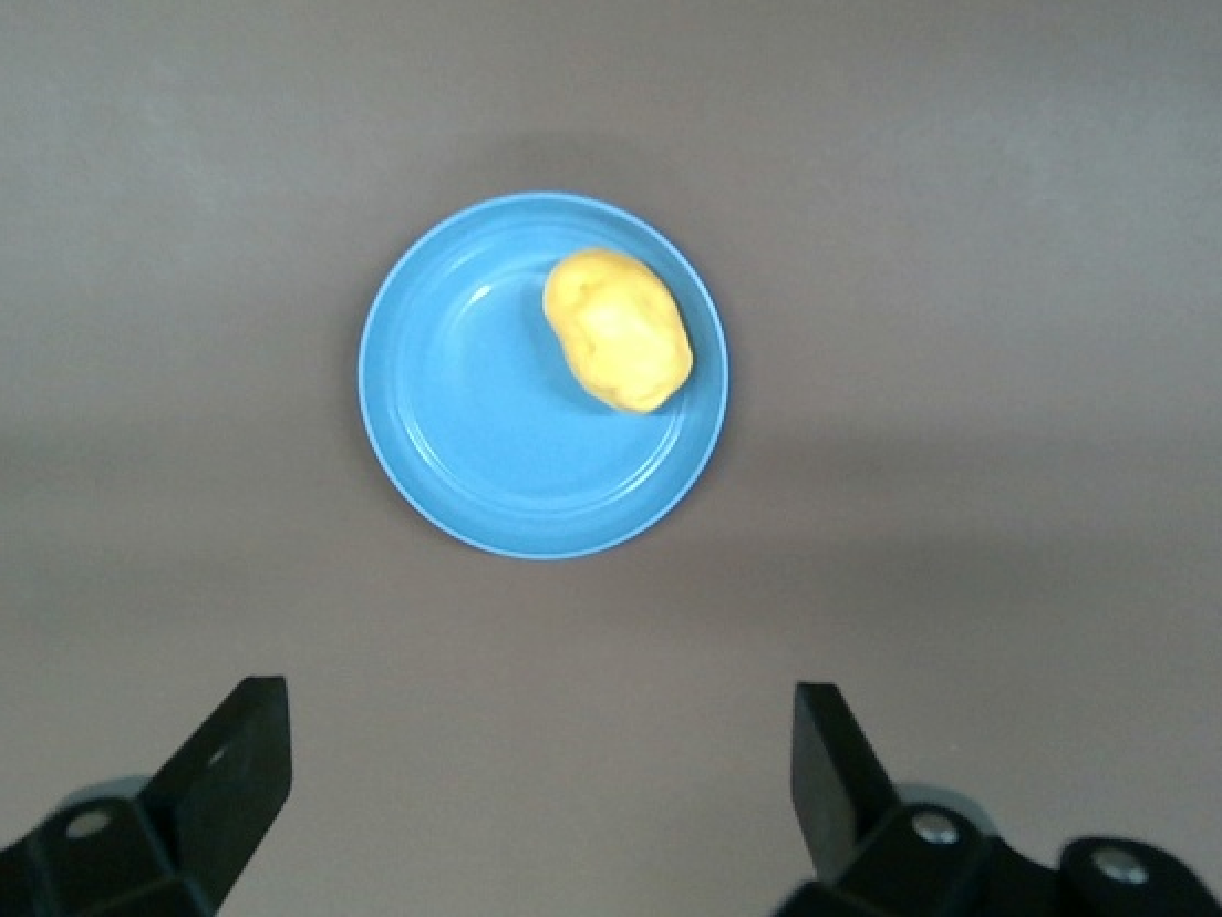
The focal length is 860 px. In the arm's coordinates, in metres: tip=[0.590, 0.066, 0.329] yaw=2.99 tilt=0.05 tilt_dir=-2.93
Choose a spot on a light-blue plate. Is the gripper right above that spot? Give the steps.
Light-blue plate: at (490, 435)
Spot straight below the gripper: (556, 441)
Gap right in the picture ~ -0.036 m
Gap up in the picture ~ 0.004 m
Picture right, in the arm's axes = (cos(yaw), sin(yaw)) = (cos(2.99), sin(2.99)) = (-0.989, 0.151)
Picture up, in the arm's axes = (-sin(yaw), cos(yaw)) = (-0.151, -0.989)
Move = gap right * picture right + gap up * picture up = -0.036 * (-0.989, 0.151) + 0.004 * (-0.151, -0.989) = (0.035, -0.009) m
Goal = tip + move = (0.590, 0.066) + (0.035, -0.009) = (0.625, 0.057) m
Length of the move = sqrt(0.035**2 + (-0.009)**2) = 0.036 m
Lined up (within 0.02 m)? 0.036 >= 0.02, so no
